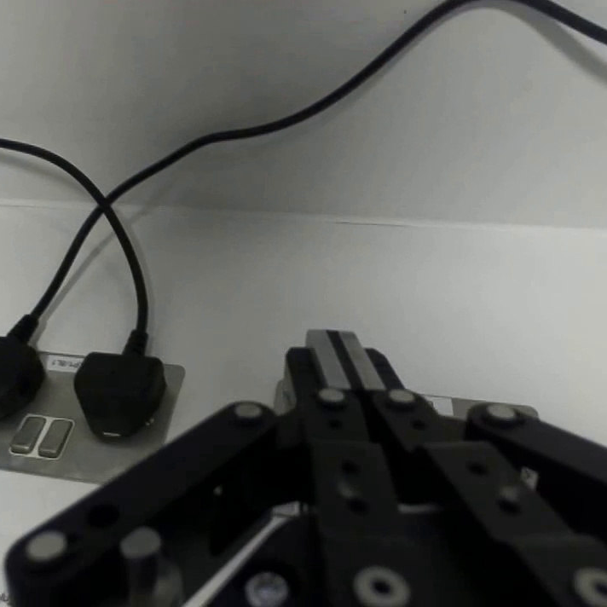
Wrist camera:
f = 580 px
Q1. I want to know how far the black plug located at (x=118, y=378) is from the camera. Measure in metres.
A1. 0.338

Q2. Could a parallel gripper set to 0.03 meters close around the black plug located at (x=118, y=378)? True or false?
A2. False.

